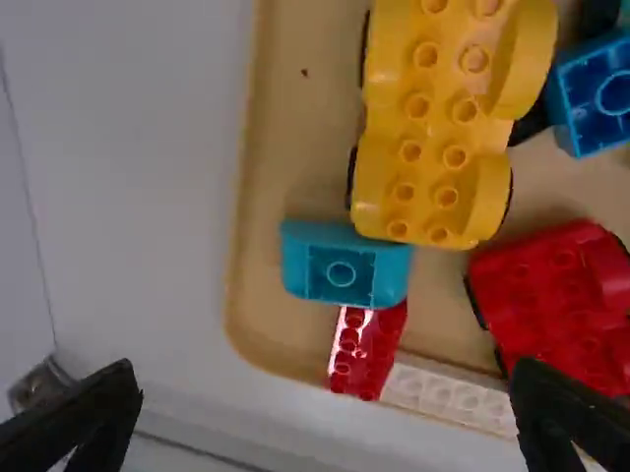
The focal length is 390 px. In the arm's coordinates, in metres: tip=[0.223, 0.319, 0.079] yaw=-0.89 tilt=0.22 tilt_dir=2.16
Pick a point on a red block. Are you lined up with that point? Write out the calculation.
Red block: pixel (366, 341)
Spot straight below the gripper: (364, 242)
Gap right in the picture ≈ 0.003 m
Gap up in the picture ≈ -0.060 m
Picture right, in the arm's axes = (cos(yaw), sin(yaw)) = (cos(-0.89), sin(-0.89)) = (0.629, -0.777)
Picture up, in the arm's axes = (-sin(yaw), cos(yaw)) = (0.777, 0.629)
Move = gap right * picture right + gap up * picture up = 0.003 * (0.629, -0.777) + (-0.060) * (0.777, 0.629) = (-0.045, -0.040) m
Target = tip + move = (0.223, 0.319) + (-0.045, -0.040) = (0.178, 0.279) m
Distance to move = sqrt((-0.045)^2 + (-0.040)^2) = 0.060 m
Lined up (within 0.02 m)? 0.060 >= 0.02, so no
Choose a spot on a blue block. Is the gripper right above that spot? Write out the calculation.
Blue block: pixel (336, 265)
Spot straight below the gripper: (364, 242)
Gap right in the picture ≈ -0.013 m
Gap up in the picture ≈ -0.015 m
Picture right, in the arm's axes = (cos(yaw), sin(yaw)) = (cos(-0.89), sin(-0.89)) = (0.629, -0.777)
Picture up, in the arm's axes = (-sin(yaw), cos(yaw)) = (0.777, 0.629)
Move = gap right * picture right + gap up * picture up = -0.013 * (0.629, -0.777) + (-0.015) * (0.777, 0.629) = (-0.020, 0.001) m
Target = tip + move = (0.223, 0.319) + (-0.020, 0.001) = (0.203, 0.320) m
Distance to move = sqrt((-0.020)^2 + 0.001^2) = 0.02002 m
Lined up (within 0.02 m)? 0.02002 >= 0.02, so no
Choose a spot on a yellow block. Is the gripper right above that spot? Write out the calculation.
Yellow block: pixel (445, 93)
Spot straight below the gripper: (364, 242)
Gap right in the picture ≈ 0.026 m
Gap up in the picture ≈ 0.061 m
Picture right, in the arm's axes = (cos(yaw), sin(yaw)) = (cos(-0.89), sin(-0.89)) = (0.629, -0.777)
Picture up, in the arm's axes = (-sin(yaw), cos(yaw)) = (0.777, 0.629)
Move = gap right * picture right + gap up * picture up = 0.026 * (0.629, -0.777) + 0.061 * (0.777, 0.629) = (0.064, 0.018) m
Target = tip + move = (0.223, 0.319) + (0.064, 0.018) = (0.287, 0.337) m
Distance to move = sqrt(0.064^2 + 0.018^2) = 0.066 m
Lined up (within 0.02 m)? 0.066 >= 0.02, so no
